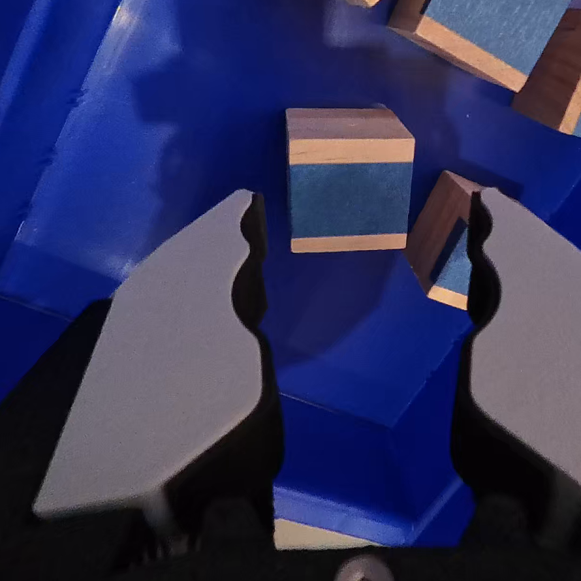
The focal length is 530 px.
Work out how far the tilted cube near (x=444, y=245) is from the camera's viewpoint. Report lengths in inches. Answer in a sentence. The camera is 7 in from the tilted cube near (x=444, y=245).
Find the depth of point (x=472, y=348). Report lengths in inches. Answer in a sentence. The camera is 3 in from point (x=472, y=348).
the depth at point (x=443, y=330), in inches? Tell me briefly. Approximately 9 in.
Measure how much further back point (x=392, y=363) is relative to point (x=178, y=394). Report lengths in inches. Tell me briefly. Approximately 7 in.
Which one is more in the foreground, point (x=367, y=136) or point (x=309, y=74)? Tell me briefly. point (x=367, y=136)
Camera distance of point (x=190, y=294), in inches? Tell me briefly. Around 4 in.
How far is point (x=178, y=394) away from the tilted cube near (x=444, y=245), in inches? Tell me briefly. Close to 5 in.
